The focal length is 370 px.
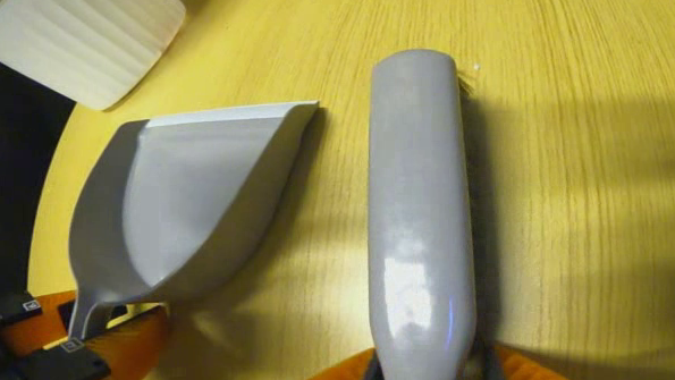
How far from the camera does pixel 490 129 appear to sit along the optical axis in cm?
15.6

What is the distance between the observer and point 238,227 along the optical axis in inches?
6.87

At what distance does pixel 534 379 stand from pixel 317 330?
10.4cm

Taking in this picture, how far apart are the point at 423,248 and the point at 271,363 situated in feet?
0.385

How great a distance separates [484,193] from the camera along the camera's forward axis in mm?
147

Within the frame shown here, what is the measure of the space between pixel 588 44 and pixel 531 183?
100 mm

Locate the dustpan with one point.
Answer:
(182, 201)

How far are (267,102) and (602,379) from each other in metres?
0.246

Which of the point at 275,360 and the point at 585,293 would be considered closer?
the point at 585,293

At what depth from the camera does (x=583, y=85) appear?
0.464 feet

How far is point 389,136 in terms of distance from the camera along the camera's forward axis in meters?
0.129

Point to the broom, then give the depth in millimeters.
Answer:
[418,242], 112 millimeters

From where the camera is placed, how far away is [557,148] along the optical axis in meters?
0.138

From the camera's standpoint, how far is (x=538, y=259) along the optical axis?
5.05 inches

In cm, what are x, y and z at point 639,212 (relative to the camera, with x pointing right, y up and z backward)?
(12.4, -1.0, -11.3)

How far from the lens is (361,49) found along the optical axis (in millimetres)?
206

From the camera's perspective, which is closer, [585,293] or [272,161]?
[585,293]

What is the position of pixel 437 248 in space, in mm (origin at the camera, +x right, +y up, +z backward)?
(31, -21, -110)

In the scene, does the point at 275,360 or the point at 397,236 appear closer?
the point at 397,236
